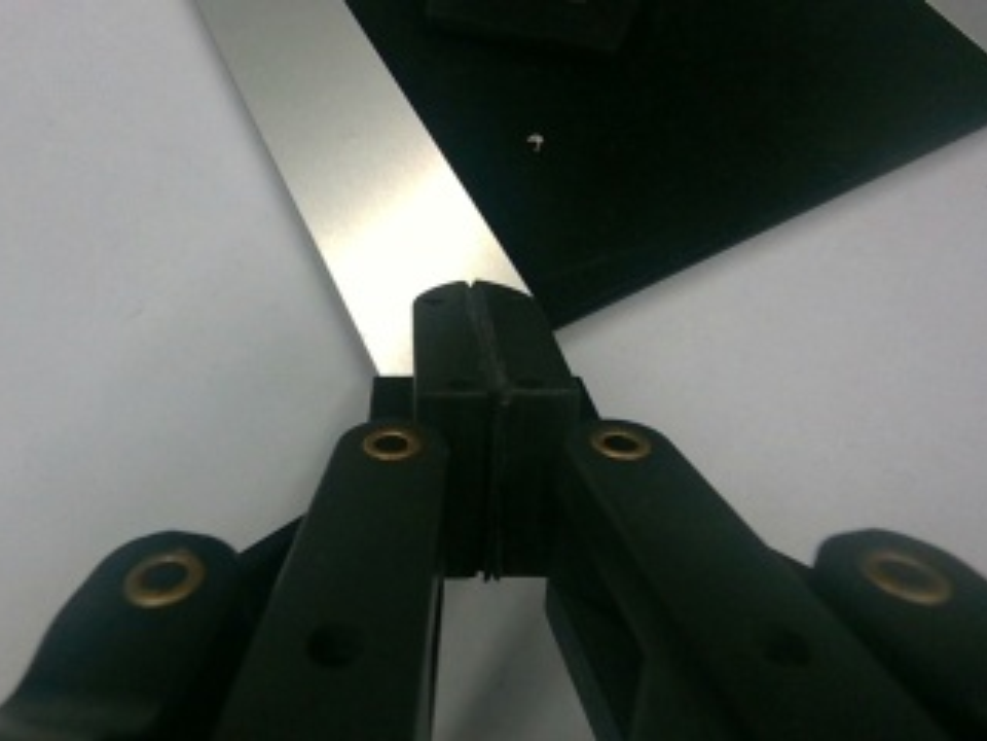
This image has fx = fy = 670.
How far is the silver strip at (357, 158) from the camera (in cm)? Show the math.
Physical size ≈ 2.8 cm
Endpoints: (291, 192), (421, 127)
Size in pixels = √((421 − 291)² + (192 − 127)²) = 145 px
Distance = focal length × physical size ÷ size in pixels = 670 × 2.8 ÷ 145 = 12.9 cm
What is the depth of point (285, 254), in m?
0.12
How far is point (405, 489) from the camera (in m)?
0.07
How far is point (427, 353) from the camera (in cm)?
8.8
